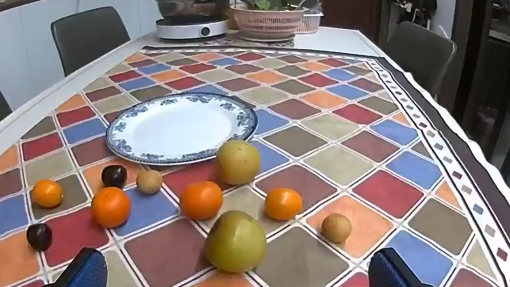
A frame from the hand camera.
**With the gripper at the image centre, which of its sides is less likely to bump the small tan fruit at pixel <337, 227>, right or left?**
Left

**Suppose the big yellow-green fruit at pixel <237, 243> slid a tiny bit right within the picture. Would its on-screen distance from the small tan fruit at pixel <337, 227> grow?**
No

